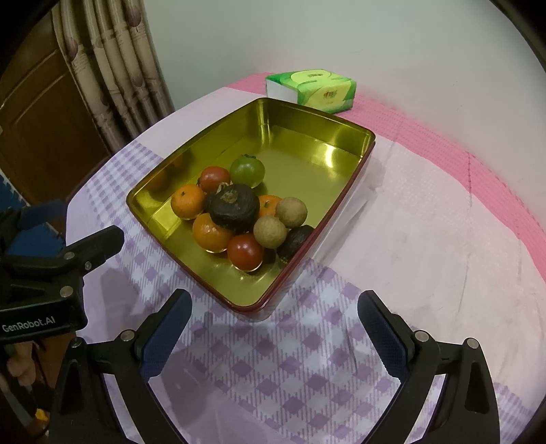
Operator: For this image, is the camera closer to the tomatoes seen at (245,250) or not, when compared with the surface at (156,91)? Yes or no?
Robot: yes
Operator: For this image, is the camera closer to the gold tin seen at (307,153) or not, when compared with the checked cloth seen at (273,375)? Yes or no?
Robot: no
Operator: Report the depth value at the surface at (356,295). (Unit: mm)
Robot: 165 millimetres
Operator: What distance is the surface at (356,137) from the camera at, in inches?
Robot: 8.9 inches
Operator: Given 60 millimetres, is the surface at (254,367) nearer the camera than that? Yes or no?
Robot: no
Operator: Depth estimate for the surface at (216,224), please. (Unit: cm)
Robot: 17.2 centimetres
